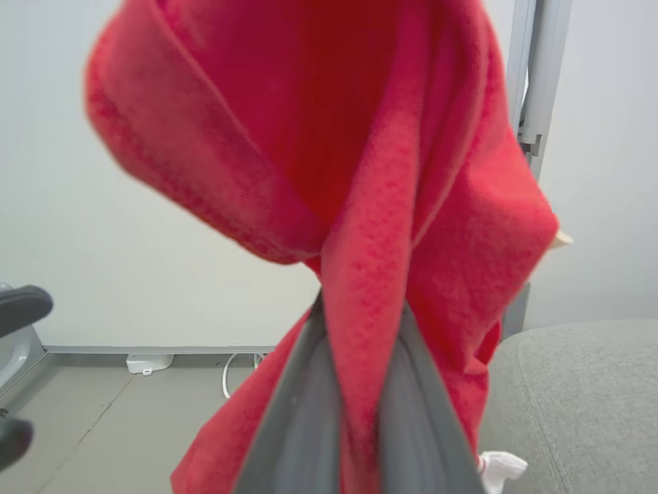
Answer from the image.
the point at (x=559, y=401) z distance from camera:
0.29 m.
the point at (x=575, y=272) z distance from camera:
0.63 m.
the point at (x=657, y=80) z distance from camera:
0.46 m.
the point at (x=99, y=460) z distance from camera:
0.66 m.
the point at (x=61, y=111) z distance from camera:
0.59 m.
the point at (x=602, y=260) z distance from camera:
0.61 m.
the point at (x=129, y=225) camera depth:
0.68 m.
